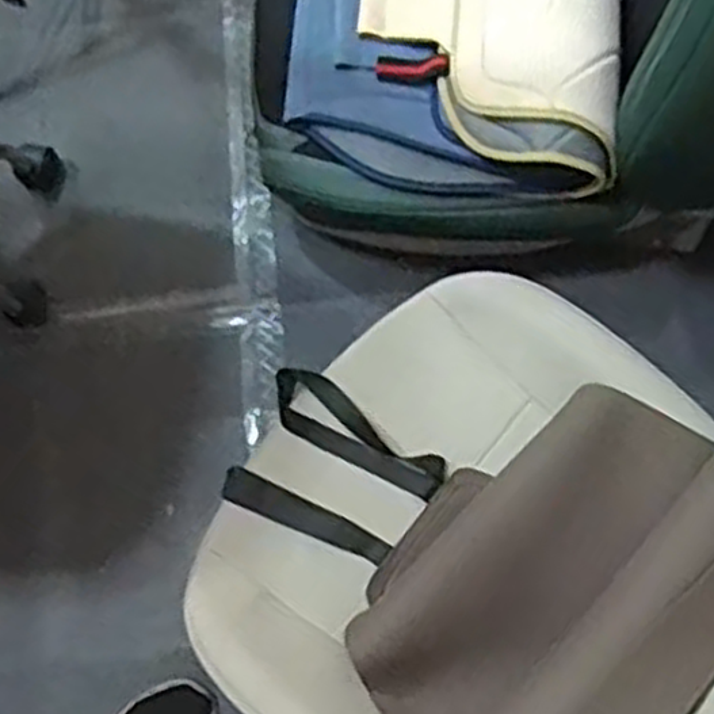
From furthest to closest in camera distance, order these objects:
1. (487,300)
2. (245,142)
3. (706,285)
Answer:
(245,142) → (706,285) → (487,300)

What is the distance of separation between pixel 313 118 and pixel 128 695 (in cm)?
71.3

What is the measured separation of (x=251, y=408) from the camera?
4.248ft

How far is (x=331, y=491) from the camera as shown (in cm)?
97.6

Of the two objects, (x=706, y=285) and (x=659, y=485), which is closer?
(x=659, y=485)

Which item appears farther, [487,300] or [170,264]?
[170,264]

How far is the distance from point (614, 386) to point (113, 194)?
0.778m

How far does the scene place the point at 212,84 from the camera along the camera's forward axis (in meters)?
1.428

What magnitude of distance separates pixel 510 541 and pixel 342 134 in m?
0.523

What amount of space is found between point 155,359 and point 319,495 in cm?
43.5

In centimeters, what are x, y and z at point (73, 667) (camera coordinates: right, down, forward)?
(-33.2, 37.0, 123.2)

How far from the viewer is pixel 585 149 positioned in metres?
1.075

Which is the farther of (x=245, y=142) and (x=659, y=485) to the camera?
(x=245, y=142)

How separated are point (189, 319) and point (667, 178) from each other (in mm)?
624

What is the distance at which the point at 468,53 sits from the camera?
1.122 metres

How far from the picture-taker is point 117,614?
125.2cm

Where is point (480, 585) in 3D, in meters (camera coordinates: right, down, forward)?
(0.115, 0.212, 0.918)

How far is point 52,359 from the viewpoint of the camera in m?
1.312

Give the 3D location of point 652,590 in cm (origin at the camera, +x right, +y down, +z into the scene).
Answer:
(26.7, 21.1, 87.8)

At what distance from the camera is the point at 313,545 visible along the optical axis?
0.953 meters

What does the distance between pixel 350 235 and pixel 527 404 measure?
1.241 feet

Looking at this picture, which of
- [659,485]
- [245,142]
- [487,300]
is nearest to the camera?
[659,485]

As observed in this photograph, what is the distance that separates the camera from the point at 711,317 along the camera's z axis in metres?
1.250
